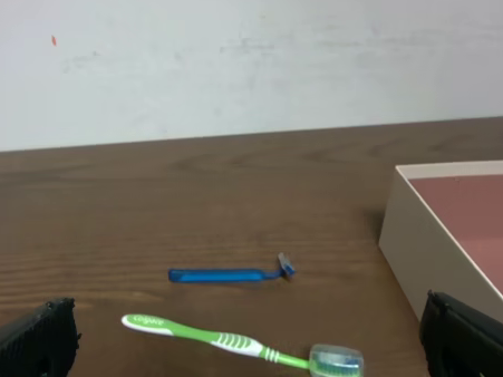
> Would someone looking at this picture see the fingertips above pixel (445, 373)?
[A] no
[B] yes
B
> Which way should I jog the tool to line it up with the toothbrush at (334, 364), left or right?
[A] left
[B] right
B
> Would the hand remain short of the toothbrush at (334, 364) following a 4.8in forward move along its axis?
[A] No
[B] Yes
A
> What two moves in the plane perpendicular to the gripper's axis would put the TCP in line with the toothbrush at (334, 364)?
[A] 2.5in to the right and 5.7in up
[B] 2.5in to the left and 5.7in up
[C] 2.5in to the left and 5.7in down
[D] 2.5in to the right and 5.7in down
D
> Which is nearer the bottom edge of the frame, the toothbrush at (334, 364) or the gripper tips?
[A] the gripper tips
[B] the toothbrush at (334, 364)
B
